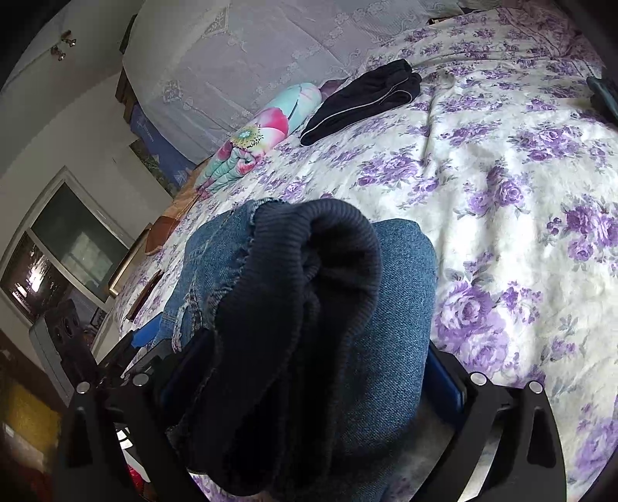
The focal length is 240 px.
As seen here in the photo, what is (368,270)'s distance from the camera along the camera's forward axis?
7.8cm

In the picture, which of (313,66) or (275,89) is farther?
(275,89)

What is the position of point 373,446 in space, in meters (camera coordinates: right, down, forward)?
(0.022, 0.066, 0.064)

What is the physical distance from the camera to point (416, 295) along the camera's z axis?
88mm

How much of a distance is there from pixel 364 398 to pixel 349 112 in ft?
1.468

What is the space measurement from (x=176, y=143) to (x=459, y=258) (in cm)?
148.6

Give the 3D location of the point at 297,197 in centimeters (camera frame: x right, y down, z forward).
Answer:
(-1.7, -8.5, 29.7)

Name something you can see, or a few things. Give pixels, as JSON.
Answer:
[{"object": "ribbed waistband", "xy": [309, 277]}]

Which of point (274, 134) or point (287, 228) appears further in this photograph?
point (274, 134)

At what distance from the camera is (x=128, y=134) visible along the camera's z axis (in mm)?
1330

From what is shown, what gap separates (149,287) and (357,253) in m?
0.593

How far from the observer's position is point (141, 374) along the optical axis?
6.4 centimetres

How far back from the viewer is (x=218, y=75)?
0.712 meters

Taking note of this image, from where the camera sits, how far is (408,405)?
0.070 meters

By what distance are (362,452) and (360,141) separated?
0.334 meters

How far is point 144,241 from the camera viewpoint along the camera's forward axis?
59.07 inches

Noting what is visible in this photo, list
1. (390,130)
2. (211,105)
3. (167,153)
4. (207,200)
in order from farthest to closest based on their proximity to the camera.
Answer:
(167,153) > (211,105) > (207,200) > (390,130)

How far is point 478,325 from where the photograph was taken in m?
0.082
